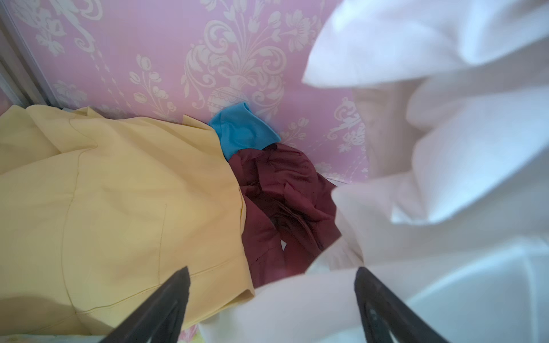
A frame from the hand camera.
Query: To get the mustard yellow cloth at [123, 205] more centred, should the arm rotate the camera a bit left?
Result: yes
Query: If a tool sits on the left side of the pink wallpaper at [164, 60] in the camera's view and pushes it sideways, will the pink wallpaper move away from the gripper?
Result: no
Query: I want to add a text label beside the pink wallpaper on its side facing the gripper. Should it go to the right or left of the pink wallpaper?
Result: right
